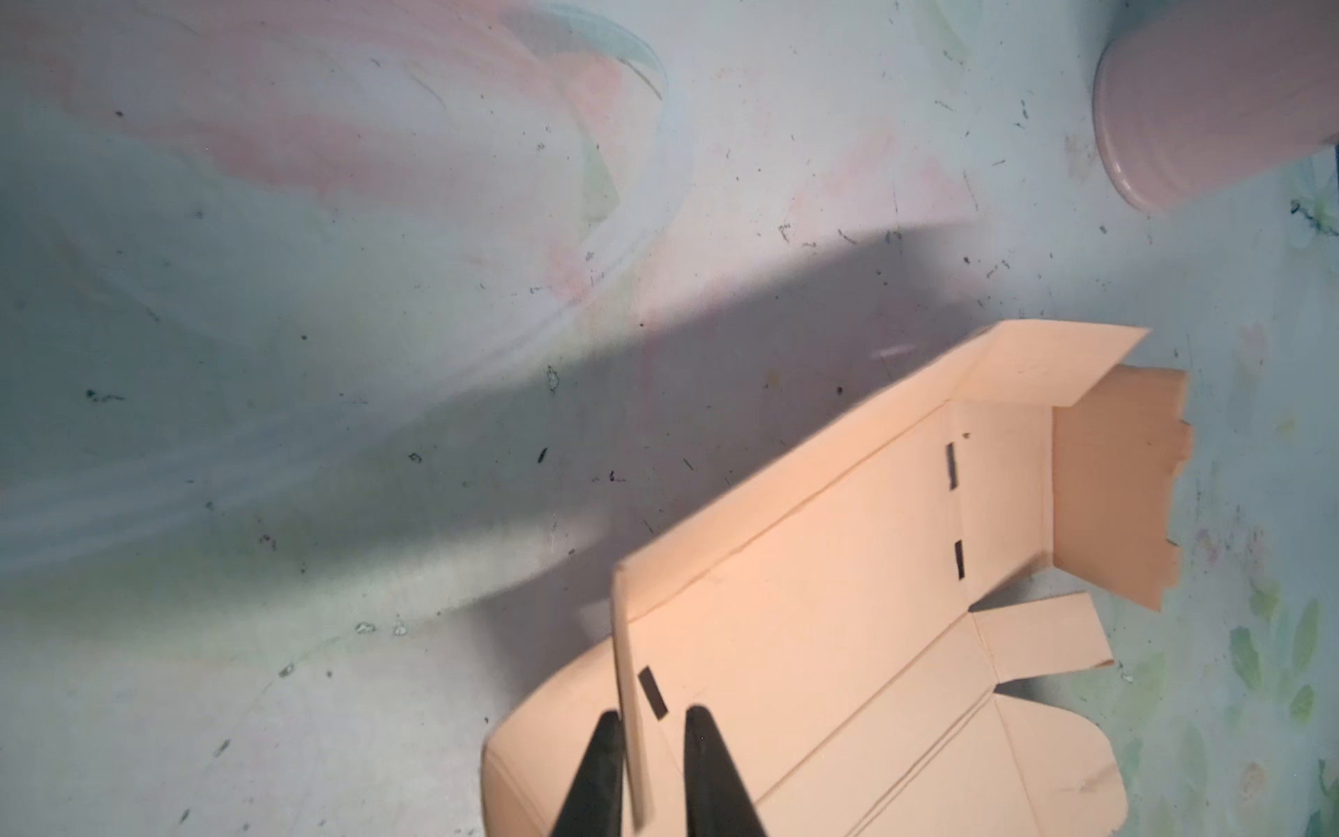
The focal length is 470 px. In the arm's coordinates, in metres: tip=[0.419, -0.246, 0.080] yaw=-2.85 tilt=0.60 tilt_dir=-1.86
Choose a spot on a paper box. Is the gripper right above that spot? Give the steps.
Paper box: at (792, 614)
Going straight down, the gripper lands at: (574, 623)
Gap right in the picture ≈ 0.077 m
Gap up in the picture ≈ -0.001 m
Picture right, in the arm's axes = (cos(yaw), sin(yaw)) = (cos(-2.85), sin(-2.85)) = (-0.958, -0.287)
Picture up, in the arm's axes = (-sin(yaw), cos(yaw)) = (0.287, -0.958)
Move = gap right × picture right + gap up × picture up = 0.077 × (-0.958, -0.287) + (-0.001) × (0.287, -0.958) = (-0.074, -0.021) m
Target = tip + move = (0.419, -0.246) + (-0.074, -0.021) = (0.345, -0.267) m
Distance to move = √((-0.074)² + (-0.021)²) = 0.077 m
Lined up (within 0.02 m)? 0.077 ≥ 0.02, so no
